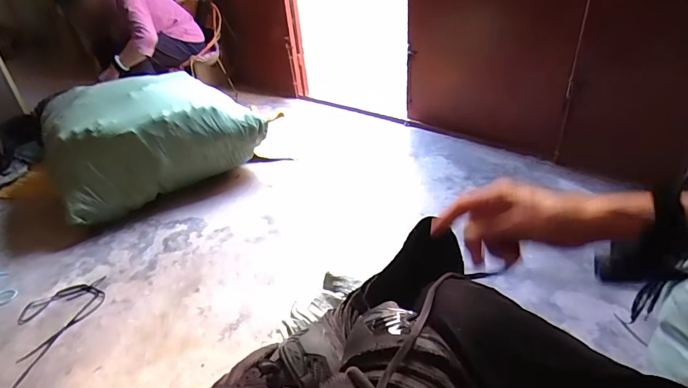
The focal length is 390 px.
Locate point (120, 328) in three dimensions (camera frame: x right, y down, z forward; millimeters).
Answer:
(-572, 344, 1005)

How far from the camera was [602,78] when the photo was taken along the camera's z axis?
1330 millimetres

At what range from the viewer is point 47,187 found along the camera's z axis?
55.98 inches

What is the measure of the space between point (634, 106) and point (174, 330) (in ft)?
5.644

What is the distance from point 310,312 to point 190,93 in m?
1.139

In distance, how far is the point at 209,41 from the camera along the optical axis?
228.5cm

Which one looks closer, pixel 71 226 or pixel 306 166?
pixel 71 226

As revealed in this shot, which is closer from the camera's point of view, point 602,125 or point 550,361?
point 550,361

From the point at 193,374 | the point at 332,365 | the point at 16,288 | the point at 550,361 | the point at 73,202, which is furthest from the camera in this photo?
the point at 73,202

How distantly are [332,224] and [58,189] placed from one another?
0.970 meters

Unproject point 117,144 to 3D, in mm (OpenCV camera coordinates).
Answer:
(-744, -162, 1292)

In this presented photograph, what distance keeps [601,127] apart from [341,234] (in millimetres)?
1095

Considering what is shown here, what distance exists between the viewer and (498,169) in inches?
63.17

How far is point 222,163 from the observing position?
1583mm

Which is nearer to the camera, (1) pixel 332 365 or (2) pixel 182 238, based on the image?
(1) pixel 332 365

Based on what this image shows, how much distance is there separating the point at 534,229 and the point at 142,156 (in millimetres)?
1302

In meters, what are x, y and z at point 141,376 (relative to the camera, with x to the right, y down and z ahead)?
(-0.457, 0.409, 0.884)

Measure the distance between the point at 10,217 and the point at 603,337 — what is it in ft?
6.303

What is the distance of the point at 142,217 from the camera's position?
1431 millimetres

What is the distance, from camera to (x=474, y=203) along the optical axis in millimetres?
413

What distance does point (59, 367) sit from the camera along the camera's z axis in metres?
0.928

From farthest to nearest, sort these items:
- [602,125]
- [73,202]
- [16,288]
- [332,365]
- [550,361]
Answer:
[602,125], [73,202], [16,288], [332,365], [550,361]

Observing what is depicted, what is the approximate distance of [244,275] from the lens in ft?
3.803
